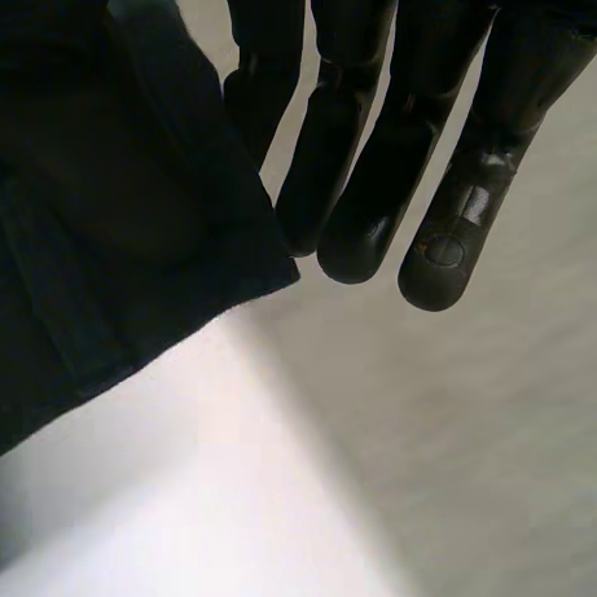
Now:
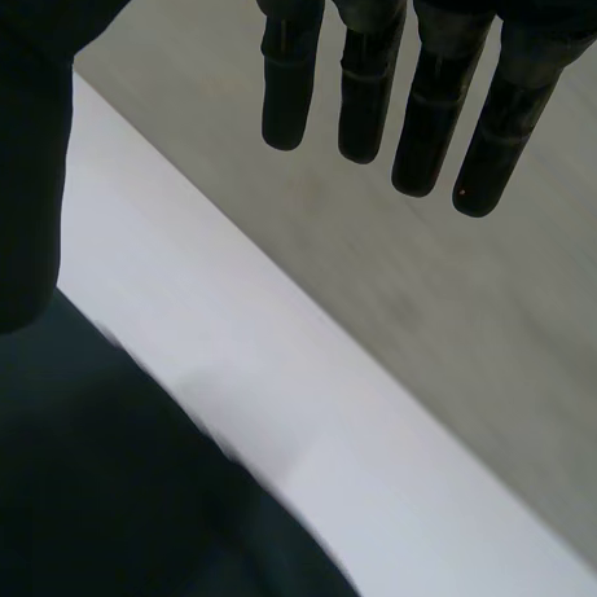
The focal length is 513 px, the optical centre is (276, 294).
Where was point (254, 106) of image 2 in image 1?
[229, 64]
